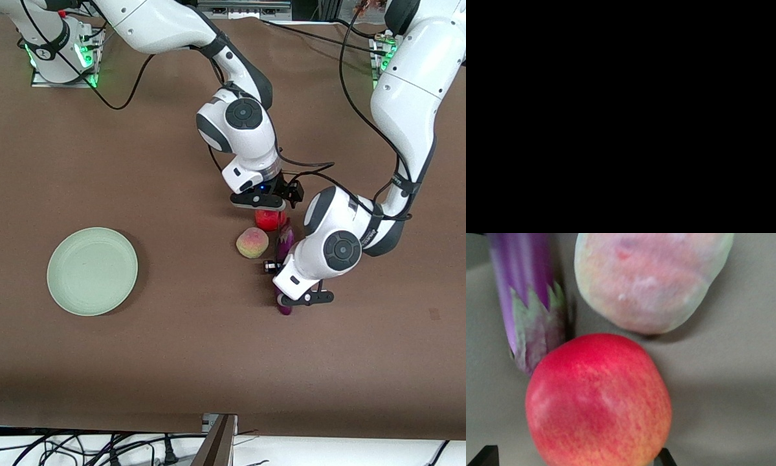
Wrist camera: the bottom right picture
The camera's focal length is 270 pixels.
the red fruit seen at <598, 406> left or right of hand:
Right.
